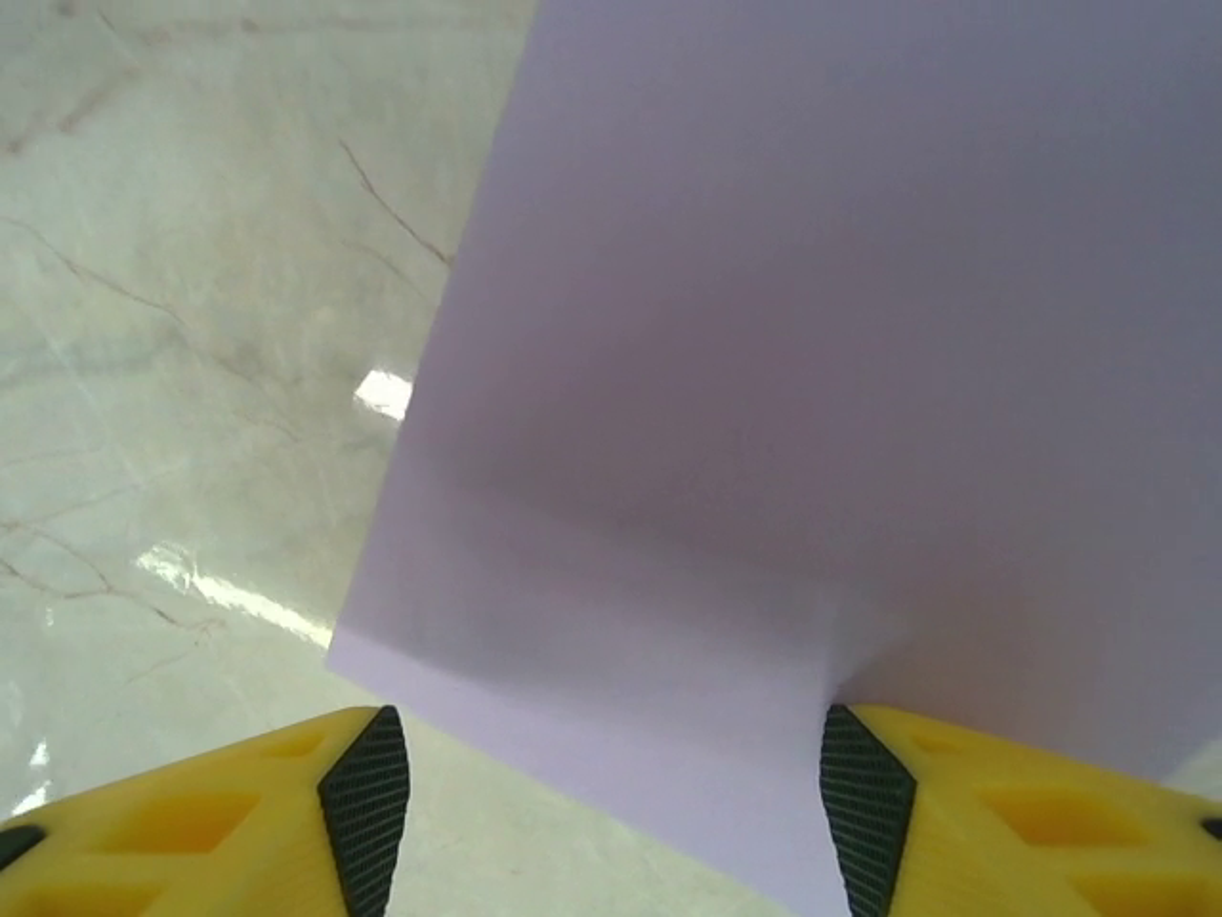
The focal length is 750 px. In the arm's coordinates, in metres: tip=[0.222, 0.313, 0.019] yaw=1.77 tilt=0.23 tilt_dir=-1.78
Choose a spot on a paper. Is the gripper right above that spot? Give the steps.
Paper: pixel (821, 381)
Going straight down, the gripper lands at: (627, 697)
Offset right in the picture: about 0.021 m
Offset up in the picture: about 0.045 m
Picture right, in the arm's axes = (cos(yaw), sin(yaw)) = (cos(1.77), sin(1.77)) = (-0.198, 0.980)
Picture up, in the arm's axes = (-sin(yaw), cos(yaw)) = (-0.980, -0.198)
Move = offset right * picture right + offset up * picture up = 0.021 * (-0.198, 0.980) + 0.045 * (-0.980, -0.198) = (-0.048, 0.012) m
Target = tip + move = (0.222, 0.313) + (-0.048, 0.012) = (0.174, 0.325) m
Length of the move = sqrt((-0.048)^2 + 0.012^2) = 0.049 m
Lined up (within 0.02 m)? 0.049 >= 0.02, so no
